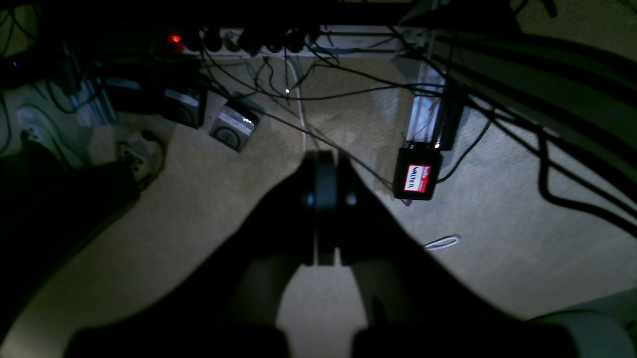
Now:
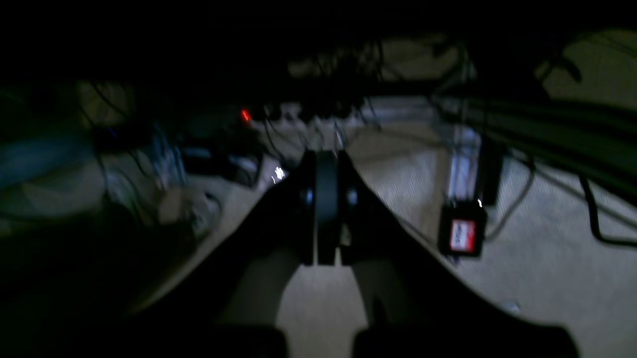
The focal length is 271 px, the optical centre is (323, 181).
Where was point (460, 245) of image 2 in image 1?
[413, 188]
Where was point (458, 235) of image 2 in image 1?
[413, 179]
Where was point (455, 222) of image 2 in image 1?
[411, 166]
